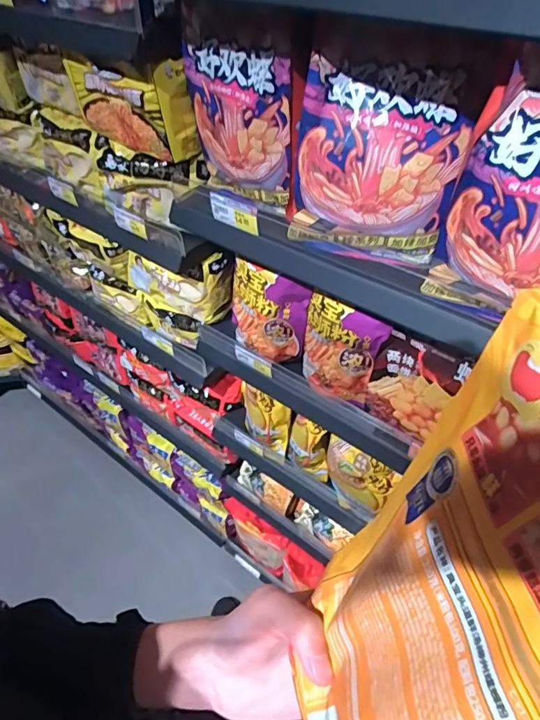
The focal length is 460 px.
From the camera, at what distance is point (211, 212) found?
0.626 m

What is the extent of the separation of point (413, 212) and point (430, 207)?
0.018 m

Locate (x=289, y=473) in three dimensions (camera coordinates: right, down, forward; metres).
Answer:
(0.042, 0.239, 0.980)

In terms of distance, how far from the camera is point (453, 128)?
17.42 inches

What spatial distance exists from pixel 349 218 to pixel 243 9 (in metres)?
0.230

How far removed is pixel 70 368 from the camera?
1.600 m

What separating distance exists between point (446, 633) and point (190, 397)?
0.989 metres

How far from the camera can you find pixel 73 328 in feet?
4.532

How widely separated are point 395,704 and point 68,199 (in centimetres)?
94.3

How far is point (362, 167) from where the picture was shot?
48.4 centimetres

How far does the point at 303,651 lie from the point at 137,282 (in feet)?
2.556

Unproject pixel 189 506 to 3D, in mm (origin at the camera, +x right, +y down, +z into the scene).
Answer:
(-262, 477, 1509)

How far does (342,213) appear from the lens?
1.714ft

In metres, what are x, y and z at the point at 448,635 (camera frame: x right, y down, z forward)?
(0.067, 0.104, 0.175)

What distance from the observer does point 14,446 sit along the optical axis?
78.86 inches

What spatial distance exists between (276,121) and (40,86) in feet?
1.703

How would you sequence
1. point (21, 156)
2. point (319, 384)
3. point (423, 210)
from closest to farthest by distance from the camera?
point (423, 210) < point (319, 384) < point (21, 156)

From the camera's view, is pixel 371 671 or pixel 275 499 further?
pixel 275 499

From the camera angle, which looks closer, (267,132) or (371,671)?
(371,671)

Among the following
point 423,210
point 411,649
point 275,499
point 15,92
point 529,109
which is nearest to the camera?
point 411,649

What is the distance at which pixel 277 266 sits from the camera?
641mm

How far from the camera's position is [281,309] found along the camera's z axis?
700 millimetres

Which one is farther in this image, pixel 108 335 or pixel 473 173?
pixel 108 335
